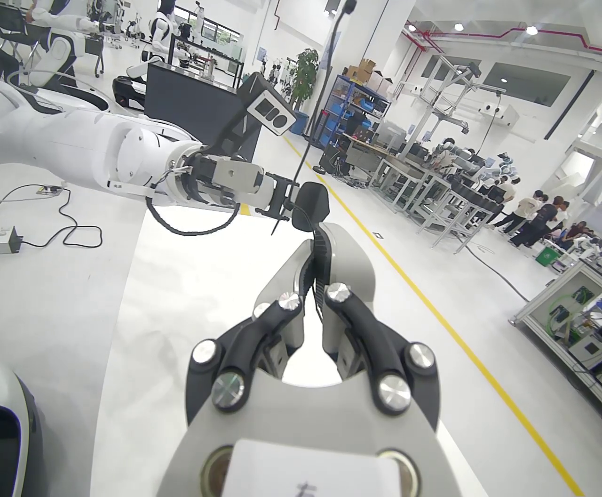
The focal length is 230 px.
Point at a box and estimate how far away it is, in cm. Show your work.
Location: (358, 75)
Edges: (348, 69), (369, 79)
Apparent size = √((369 − 348)² + (79 − 69)²) = 23 px
Actual size ≈ 47.6 cm
Depth = focal length × actual size / apparent size = 230 × 47.6 / 23 = 476.0 cm
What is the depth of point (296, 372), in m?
0.430
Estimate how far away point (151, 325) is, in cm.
38.8
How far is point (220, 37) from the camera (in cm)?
514.5
